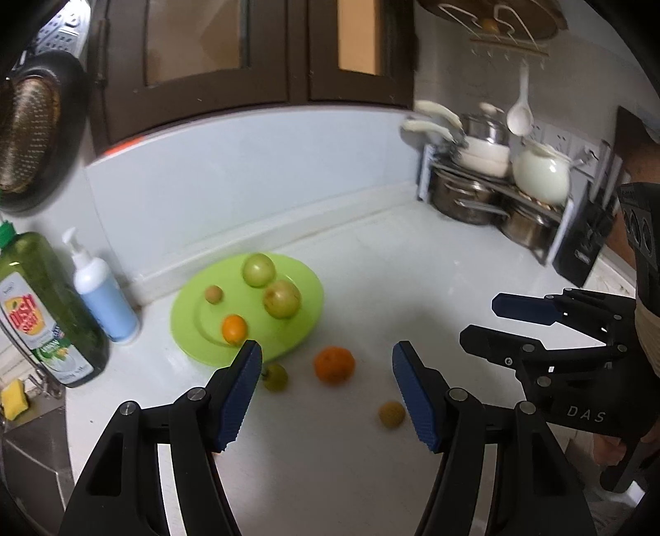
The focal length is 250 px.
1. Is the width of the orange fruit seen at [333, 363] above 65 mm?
no
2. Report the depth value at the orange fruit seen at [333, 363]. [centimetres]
24.2
